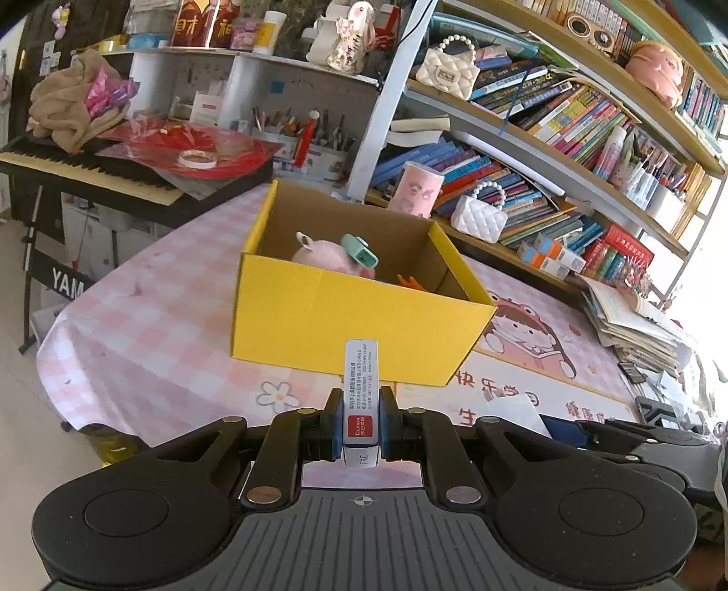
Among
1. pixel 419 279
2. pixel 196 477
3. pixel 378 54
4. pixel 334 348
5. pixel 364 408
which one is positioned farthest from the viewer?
pixel 378 54

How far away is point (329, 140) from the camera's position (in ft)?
2.83

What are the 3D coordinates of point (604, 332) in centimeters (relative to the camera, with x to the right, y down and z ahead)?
(56.8, 4.4, 66.3)

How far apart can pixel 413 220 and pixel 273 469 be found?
454mm

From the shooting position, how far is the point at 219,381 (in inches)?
11.50

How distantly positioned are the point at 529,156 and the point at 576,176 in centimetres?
14.4

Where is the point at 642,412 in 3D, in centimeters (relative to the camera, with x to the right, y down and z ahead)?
(53.5, 18.9, 47.2)

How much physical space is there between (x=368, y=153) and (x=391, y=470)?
65.4 cm

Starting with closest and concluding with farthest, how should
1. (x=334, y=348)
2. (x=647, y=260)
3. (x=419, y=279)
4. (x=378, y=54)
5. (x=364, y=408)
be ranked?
(x=364, y=408) < (x=334, y=348) < (x=419, y=279) < (x=378, y=54) < (x=647, y=260)

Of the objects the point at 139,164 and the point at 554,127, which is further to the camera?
the point at 554,127

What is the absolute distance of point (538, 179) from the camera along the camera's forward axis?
72.8 cm

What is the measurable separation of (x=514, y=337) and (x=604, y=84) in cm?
73.9

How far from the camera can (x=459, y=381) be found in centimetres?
40.6

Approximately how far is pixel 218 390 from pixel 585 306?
2.904 feet

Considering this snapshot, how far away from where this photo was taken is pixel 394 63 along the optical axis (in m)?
0.57

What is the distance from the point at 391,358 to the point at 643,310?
2.271 feet

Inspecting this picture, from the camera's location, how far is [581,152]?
66.9 centimetres

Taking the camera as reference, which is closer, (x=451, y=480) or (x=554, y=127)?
(x=451, y=480)

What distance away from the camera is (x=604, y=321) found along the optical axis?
0.63 m

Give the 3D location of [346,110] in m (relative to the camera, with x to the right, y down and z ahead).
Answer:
(-0.058, -0.616, 0.895)

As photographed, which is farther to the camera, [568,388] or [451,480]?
[568,388]

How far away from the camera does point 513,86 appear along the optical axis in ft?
1.99

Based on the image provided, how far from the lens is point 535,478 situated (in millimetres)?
60
